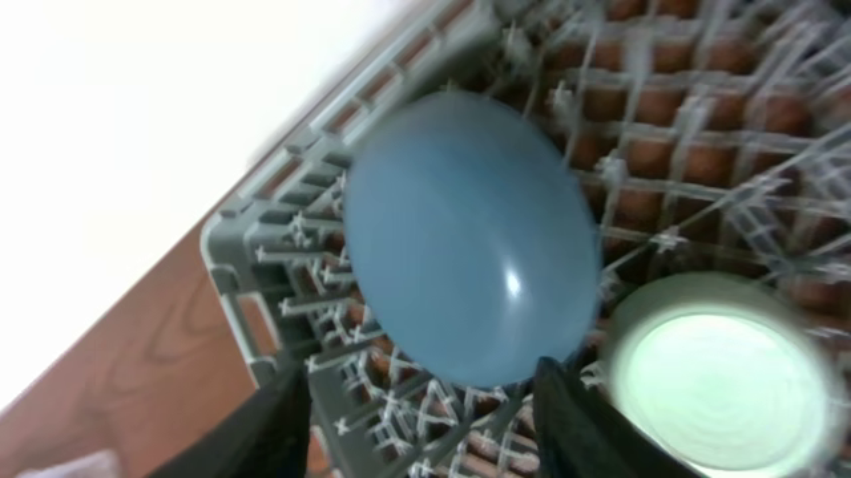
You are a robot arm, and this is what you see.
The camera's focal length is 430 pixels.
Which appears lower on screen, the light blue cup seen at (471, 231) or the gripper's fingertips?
The gripper's fingertips.

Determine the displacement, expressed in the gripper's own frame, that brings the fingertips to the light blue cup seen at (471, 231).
Right: 2.6 centimetres, down: 2.2 centimetres, forward: 14.0 centimetres.

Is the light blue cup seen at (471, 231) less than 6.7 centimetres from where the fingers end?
No.

